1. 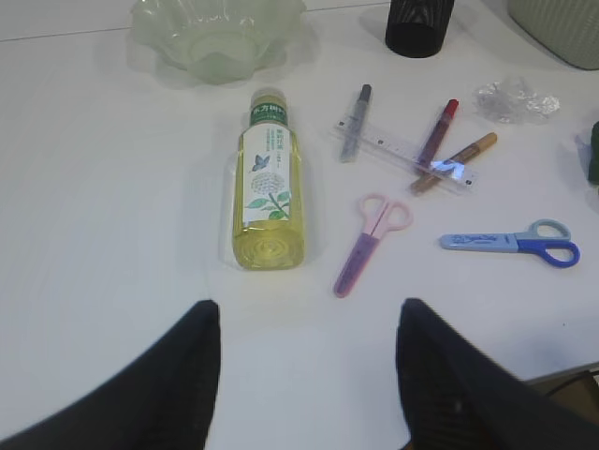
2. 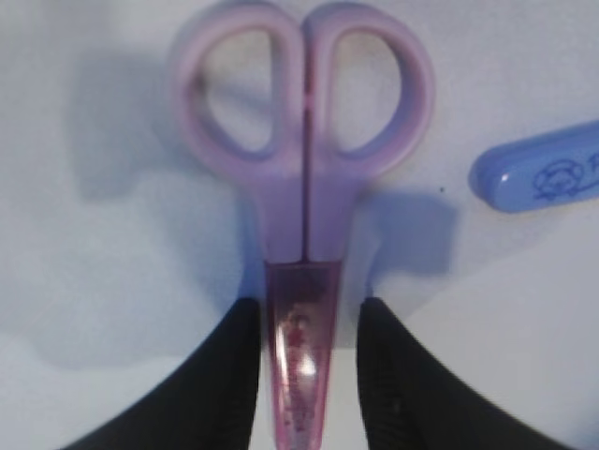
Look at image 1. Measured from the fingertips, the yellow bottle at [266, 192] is 27.2 centimeters away.
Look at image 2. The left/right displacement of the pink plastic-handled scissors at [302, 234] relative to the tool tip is 0.2 centimeters left.
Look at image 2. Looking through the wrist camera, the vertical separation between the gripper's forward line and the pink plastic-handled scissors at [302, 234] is 3.3 centimeters up.
